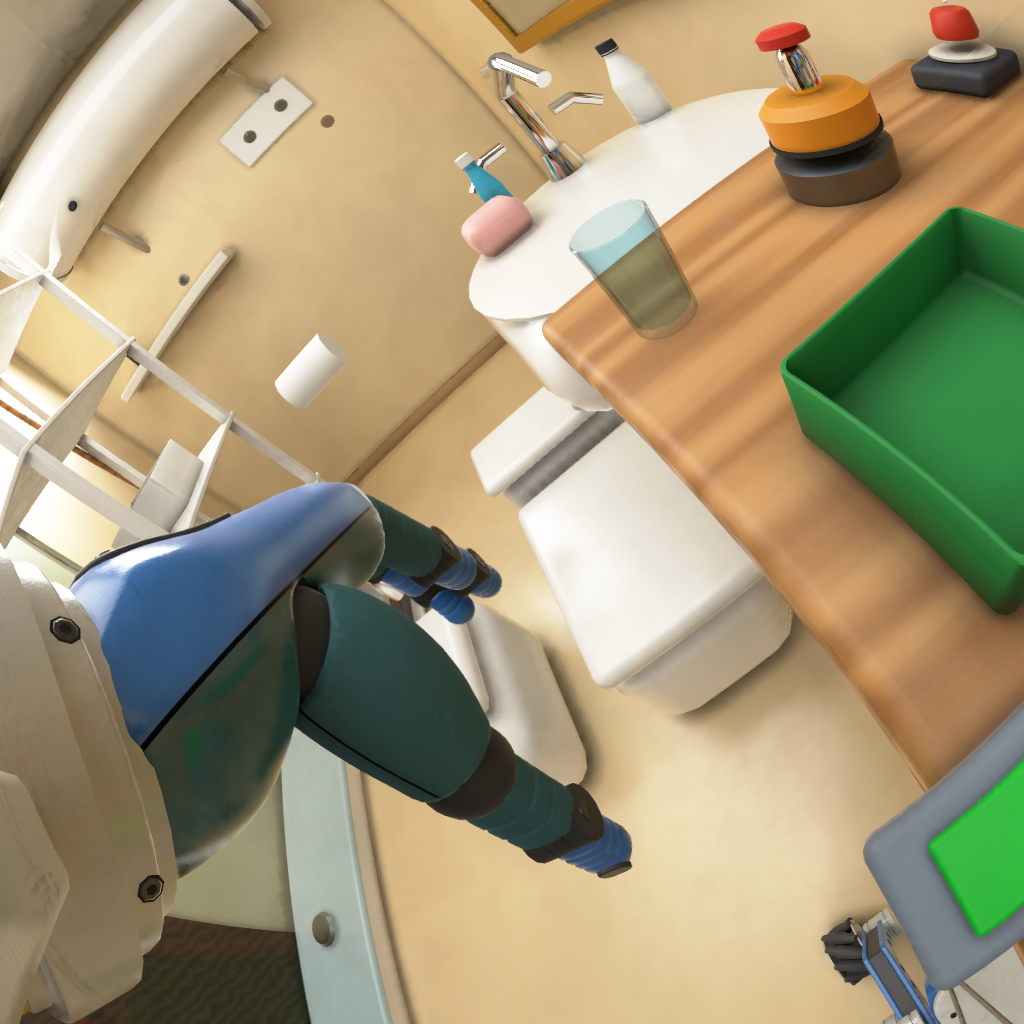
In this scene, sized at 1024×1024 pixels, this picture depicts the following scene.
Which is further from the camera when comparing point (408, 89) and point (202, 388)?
point (202, 388)

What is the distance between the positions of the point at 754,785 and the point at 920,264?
0.958 meters

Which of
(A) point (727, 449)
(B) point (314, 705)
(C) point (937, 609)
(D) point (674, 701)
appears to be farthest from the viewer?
(D) point (674, 701)

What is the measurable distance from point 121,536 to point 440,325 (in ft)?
5.468

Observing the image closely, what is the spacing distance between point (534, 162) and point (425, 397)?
49.63 inches

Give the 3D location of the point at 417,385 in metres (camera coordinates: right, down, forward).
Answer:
(-0.466, -0.623, 2.439)

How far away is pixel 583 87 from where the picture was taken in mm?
1037

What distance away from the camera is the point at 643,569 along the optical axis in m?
0.798

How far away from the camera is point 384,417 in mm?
2492

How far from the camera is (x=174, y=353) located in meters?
1.947

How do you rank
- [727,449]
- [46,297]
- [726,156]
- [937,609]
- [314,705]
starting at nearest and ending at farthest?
[314,705] → [937,609] → [727,449] → [726,156] → [46,297]

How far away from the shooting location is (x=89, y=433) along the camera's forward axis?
1850mm

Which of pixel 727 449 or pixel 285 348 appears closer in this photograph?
pixel 727 449

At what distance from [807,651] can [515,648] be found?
2.086ft

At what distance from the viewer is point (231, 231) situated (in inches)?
67.90

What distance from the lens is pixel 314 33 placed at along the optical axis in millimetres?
1300

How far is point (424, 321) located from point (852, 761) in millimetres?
2290

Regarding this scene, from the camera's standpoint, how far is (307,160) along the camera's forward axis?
164.9cm

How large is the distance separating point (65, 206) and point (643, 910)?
2.744 meters

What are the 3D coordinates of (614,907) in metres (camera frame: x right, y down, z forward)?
(0.214, 0.826, 0.831)

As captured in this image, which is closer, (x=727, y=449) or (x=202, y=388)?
(x=727, y=449)

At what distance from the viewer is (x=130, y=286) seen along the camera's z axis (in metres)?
1.686

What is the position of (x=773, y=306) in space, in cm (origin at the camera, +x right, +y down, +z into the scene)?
(15.7, -12.3, 26.2)
